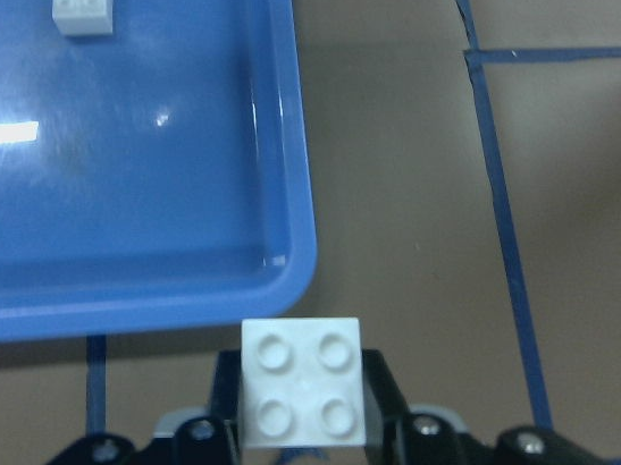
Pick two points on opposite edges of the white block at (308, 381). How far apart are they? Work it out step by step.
True size ≈ 3.1 cm
Endpoints: (243, 383), (361, 381)
Size in pixels = √((361 - 243)² + (383 - 381)²) = 118 px
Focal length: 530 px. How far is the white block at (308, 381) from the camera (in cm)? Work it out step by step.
Depth = focal length × true size / size in pixels = 530 × 3.1 / 118 = 13.9 cm
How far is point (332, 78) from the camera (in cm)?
33.5
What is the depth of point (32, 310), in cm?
26.2
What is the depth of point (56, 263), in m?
0.297
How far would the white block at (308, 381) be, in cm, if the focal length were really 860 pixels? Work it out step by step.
Depth = focal length × true size / size in pixels = 860 × 3.1 / 118 = 22.6 cm
